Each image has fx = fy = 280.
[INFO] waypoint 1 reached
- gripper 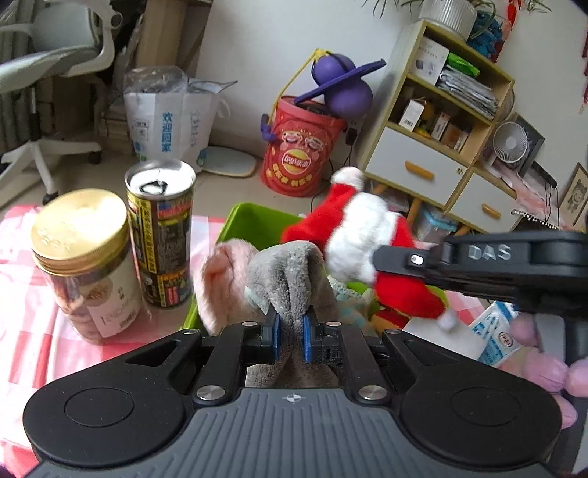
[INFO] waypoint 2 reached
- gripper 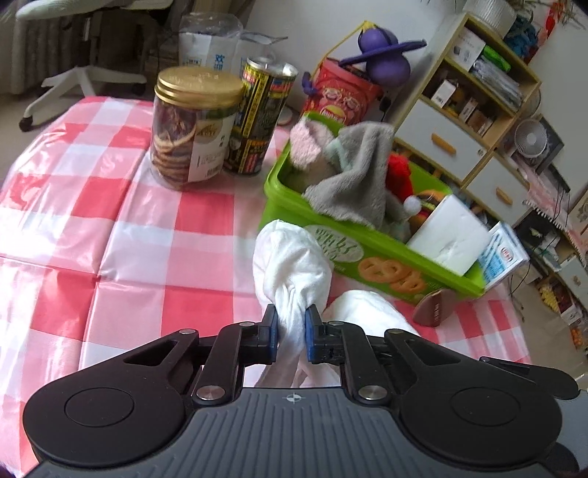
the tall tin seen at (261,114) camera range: 24.7 centimeters
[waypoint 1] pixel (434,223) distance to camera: 103.4 centimeters
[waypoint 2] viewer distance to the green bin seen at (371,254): 23.5 centimeters
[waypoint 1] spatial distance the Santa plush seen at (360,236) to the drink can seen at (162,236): 14.2 centimeters
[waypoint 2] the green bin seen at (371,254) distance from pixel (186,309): 16.0 centimeters
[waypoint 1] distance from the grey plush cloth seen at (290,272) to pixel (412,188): 93.3 centimeters
